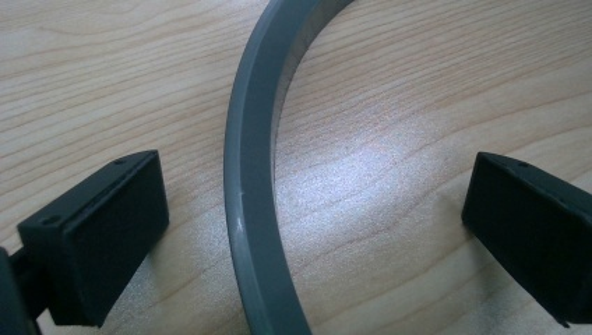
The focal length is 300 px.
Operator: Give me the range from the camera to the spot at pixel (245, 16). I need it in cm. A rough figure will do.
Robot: Roughly 13 cm.
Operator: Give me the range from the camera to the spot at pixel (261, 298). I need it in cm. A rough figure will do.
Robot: Roughly 6 cm.
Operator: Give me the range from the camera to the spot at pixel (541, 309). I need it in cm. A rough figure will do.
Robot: Roughly 9 cm.
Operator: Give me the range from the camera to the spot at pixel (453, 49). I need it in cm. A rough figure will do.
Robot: Roughly 12 cm.
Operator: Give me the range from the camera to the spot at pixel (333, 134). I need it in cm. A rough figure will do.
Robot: Roughly 11 cm.
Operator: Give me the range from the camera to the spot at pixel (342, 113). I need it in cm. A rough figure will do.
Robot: Roughly 11 cm.
